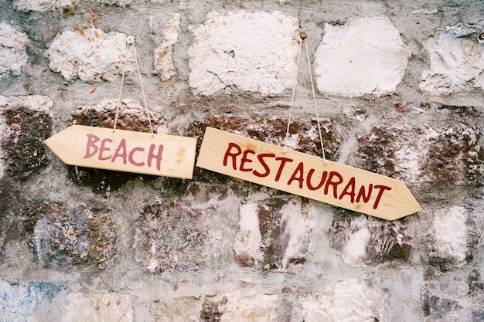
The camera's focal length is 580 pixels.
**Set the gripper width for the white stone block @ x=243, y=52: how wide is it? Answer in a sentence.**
The white stone block @ x=243, y=52 has a width of 0.29m.

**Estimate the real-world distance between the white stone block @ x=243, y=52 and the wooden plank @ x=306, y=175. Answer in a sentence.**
A straight line from the white stone block @ x=243, y=52 to the wooden plank @ x=306, y=175 would be 0.36m long.

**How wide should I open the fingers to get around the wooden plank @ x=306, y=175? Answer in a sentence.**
The true width of the wooden plank @ x=306, y=175 is 0.10m.

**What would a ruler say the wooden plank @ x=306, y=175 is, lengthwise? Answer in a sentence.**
Along its longest axis, the wooden plank @ x=306, y=175 measures 0.59m.

